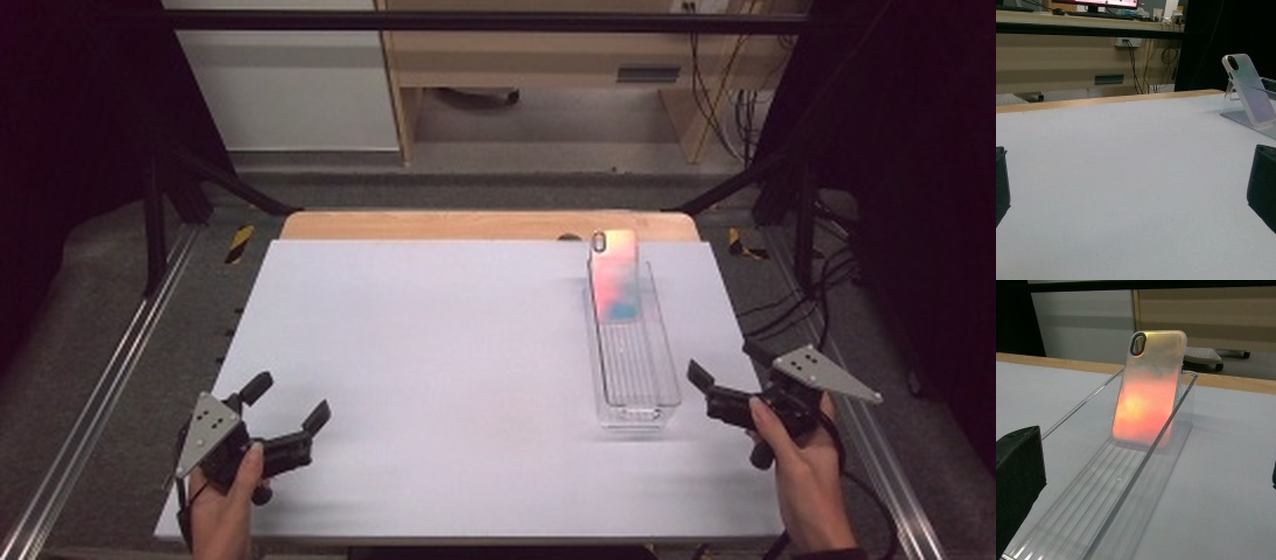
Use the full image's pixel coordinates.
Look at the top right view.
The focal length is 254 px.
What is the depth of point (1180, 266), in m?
0.193
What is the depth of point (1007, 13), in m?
1.236
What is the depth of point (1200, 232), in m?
0.225
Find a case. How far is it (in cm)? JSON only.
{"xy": [1248, 89], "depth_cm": 46.0}
